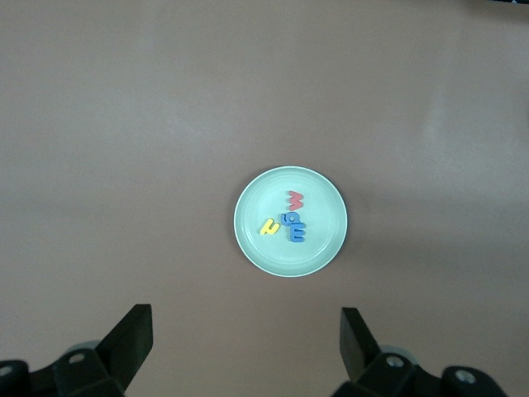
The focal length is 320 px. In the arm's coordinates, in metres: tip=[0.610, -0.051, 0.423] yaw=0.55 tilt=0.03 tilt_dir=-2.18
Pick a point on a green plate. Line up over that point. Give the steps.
Green plate: at (274, 252)
Where the gripper would land: (268, 212)
Offset right in the picture: about 0.010 m
Offset up in the picture: about -0.075 m
Picture right, in the arm's axes = (cos(yaw), sin(yaw)) = (cos(0.55), sin(0.55)) = (0.853, 0.523)
Picture up, in the arm's axes = (-sin(yaw), cos(yaw)) = (-0.523, 0.853)
Move = offset right * picture right + offset up * picture up = 0.010 * (0.853, 0.523) + (-0.075) * (-0.523, 0.853) = (0.048, -0.059) m
Goal = tip + move = (0.610, -0.051) + (0.048, -0.059) = (0.658, -0.110) m
Distance to move = sqrt(0.048^2 + (-0.059)^2) = 0.076 m
Already lined up (within 0.02 m)? 0.076 >= 0.02, so no
